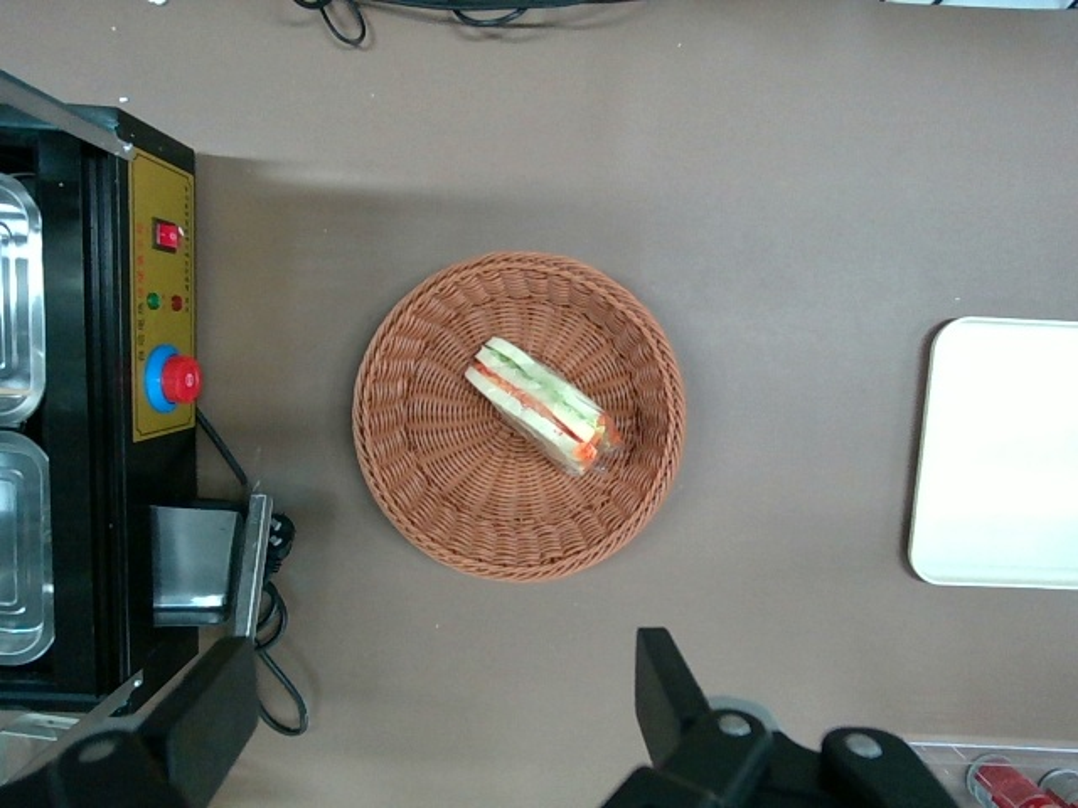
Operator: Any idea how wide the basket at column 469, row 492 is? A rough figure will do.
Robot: 293 mm
